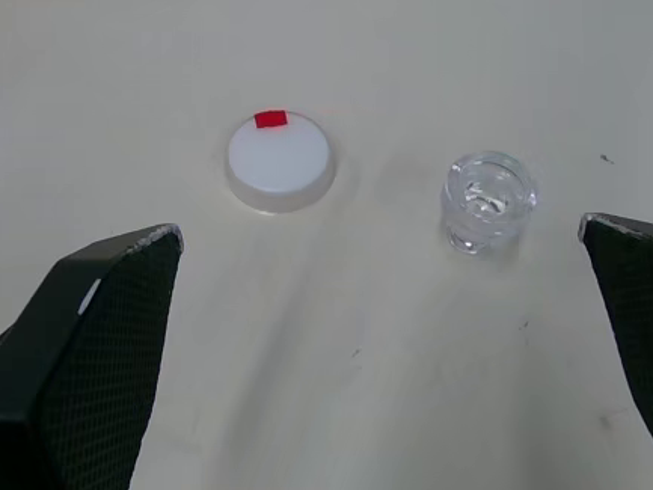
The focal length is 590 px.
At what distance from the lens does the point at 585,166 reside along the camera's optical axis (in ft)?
0.710

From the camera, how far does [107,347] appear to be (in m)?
0.072

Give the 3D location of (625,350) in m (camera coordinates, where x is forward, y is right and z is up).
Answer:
(0.092, 0.046, -0.016)

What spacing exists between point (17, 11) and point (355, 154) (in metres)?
0.170

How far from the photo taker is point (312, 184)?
0.203 m

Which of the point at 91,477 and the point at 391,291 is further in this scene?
the point at 391,291

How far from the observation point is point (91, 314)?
2.65 inches

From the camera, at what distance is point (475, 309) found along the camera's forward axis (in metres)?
0.188

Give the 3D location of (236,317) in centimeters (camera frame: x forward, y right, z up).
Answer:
(18.4, -2.8, -2.2)

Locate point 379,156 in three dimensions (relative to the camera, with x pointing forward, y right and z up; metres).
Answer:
(0.217, 0.019, 0.033)

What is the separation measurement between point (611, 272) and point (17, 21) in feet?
0.857

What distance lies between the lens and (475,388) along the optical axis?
6.85 inches

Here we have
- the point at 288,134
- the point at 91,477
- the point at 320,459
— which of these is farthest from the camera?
the point at 288,134

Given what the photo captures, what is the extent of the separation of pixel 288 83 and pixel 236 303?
0.316ft

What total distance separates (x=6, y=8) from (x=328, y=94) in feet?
0.504

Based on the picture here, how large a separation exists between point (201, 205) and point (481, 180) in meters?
0.099

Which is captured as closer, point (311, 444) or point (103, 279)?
point (103, 279)

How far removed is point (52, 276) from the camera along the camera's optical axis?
0.071 m

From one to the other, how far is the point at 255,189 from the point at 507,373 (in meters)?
0.098

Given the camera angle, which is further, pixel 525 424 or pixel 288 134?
pixel 288 134

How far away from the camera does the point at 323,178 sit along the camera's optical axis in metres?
0.205

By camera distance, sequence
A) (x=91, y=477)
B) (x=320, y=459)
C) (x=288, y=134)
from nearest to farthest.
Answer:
(x=91, y=477), (x=320, y=459), (x=288, y=134)

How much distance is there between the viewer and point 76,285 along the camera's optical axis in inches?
2.75
